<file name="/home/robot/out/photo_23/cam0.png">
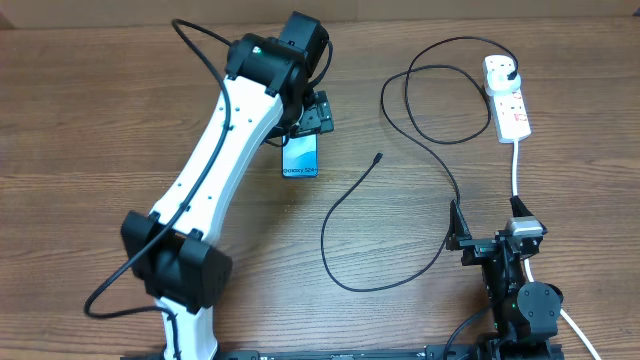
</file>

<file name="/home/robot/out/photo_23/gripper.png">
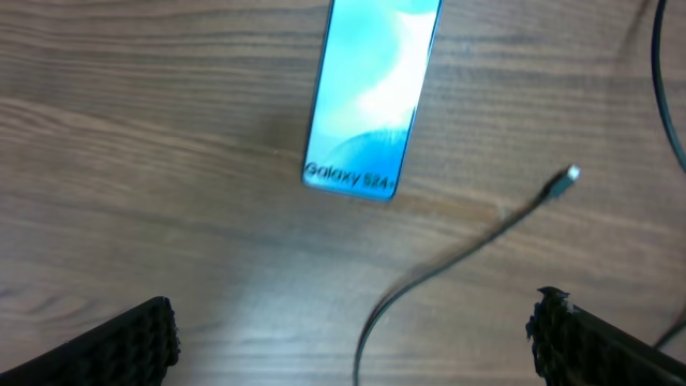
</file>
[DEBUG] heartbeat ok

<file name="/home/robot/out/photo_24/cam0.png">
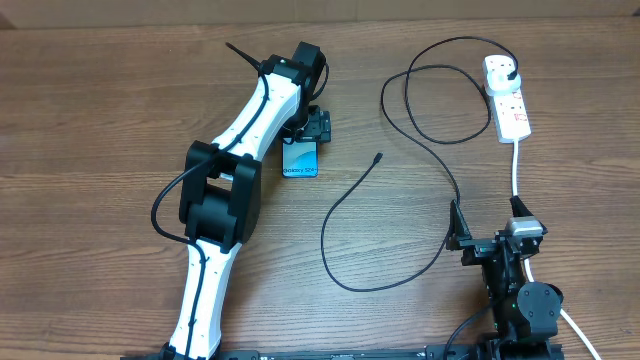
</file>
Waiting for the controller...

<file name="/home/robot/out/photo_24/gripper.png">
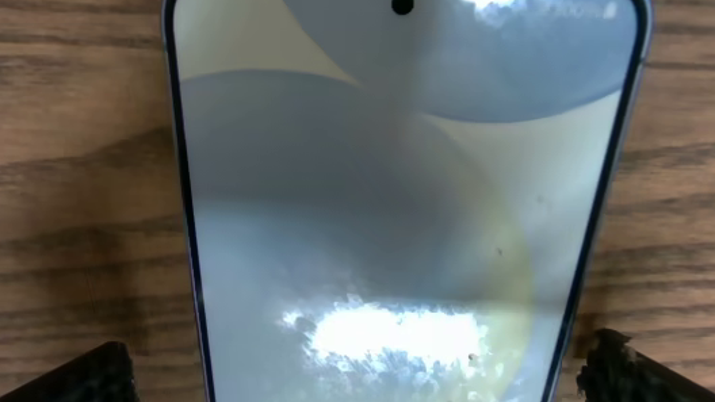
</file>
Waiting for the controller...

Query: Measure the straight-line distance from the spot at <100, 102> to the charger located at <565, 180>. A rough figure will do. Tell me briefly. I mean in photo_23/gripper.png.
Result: Estimated: 37 cm.
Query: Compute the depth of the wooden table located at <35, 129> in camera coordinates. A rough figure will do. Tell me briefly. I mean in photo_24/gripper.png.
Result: Around 8 cm.
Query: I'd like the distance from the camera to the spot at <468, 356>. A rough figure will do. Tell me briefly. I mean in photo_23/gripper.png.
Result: Depth: 32 cm.
